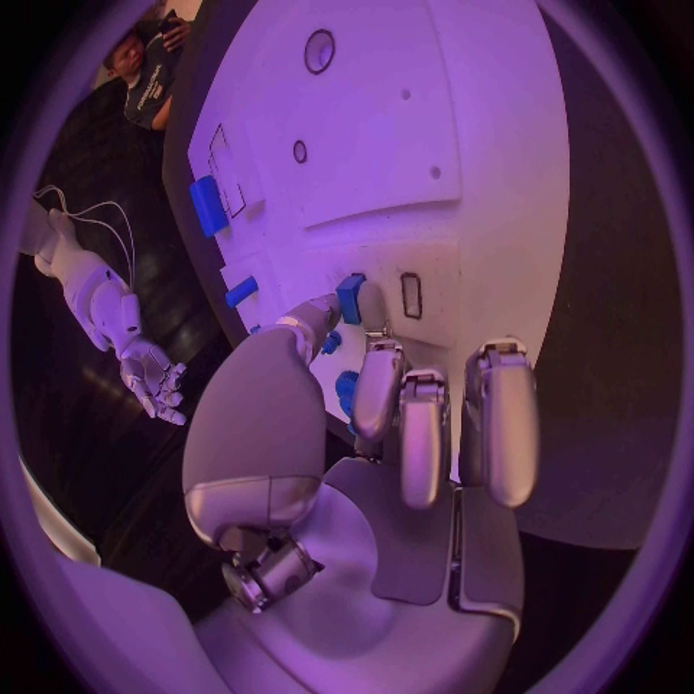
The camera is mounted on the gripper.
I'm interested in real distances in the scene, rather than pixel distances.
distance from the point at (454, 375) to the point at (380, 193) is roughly 10cm
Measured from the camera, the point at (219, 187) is 17cm away.
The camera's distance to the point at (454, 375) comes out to 12cm.
